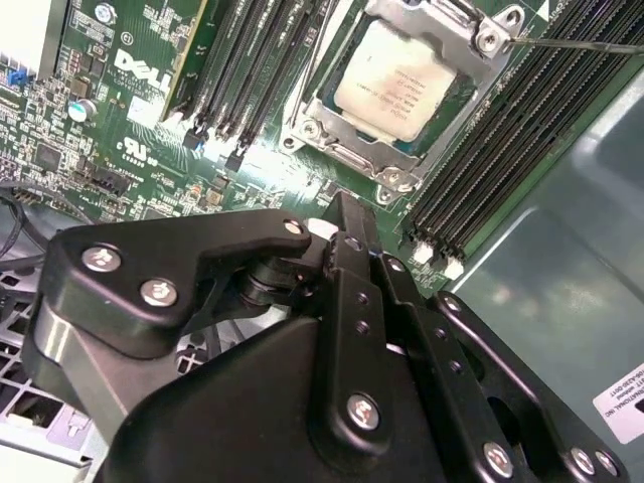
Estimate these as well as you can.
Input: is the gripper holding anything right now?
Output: No, nothing can be seen held in the gripper's fingers.
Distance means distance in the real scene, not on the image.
Input: Now find how far pixel (195, 174) is from pixel (391, 265).
Output: Around 119 mm.
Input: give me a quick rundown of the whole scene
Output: A black robotic hand with exposed screws is positioned over the inside of an open computer. Beyond it is a green circuit board with a square silver chip in a retention frame and rows of long dark slots on both sides. Grey metal panelling runs along the right, with a white label on it.
Input: Need to know if pixel (195, 174) is further from the camera than the cpu located at (403, 91). Reply YES or NO.
Output: YES.
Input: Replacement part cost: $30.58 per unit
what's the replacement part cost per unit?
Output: The replacement part costs $30.58 per unit.
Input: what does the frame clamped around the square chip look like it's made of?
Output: It looks like silver-coloured metal.
